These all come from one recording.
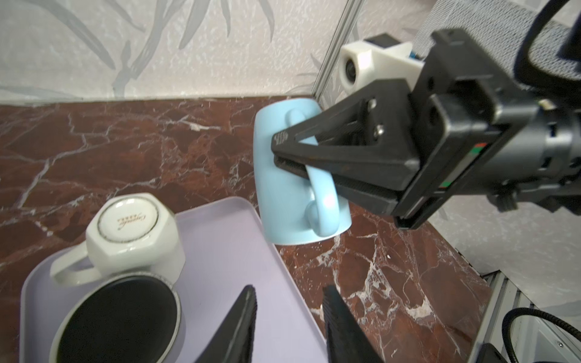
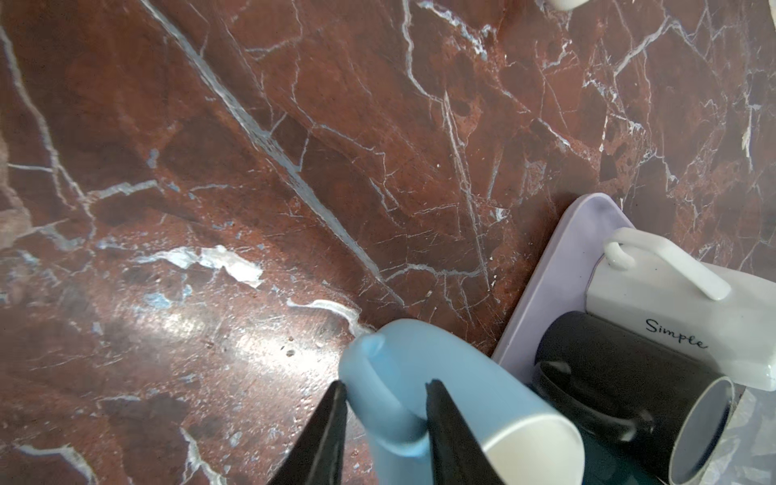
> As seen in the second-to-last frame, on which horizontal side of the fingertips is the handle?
left
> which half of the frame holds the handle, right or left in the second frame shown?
right
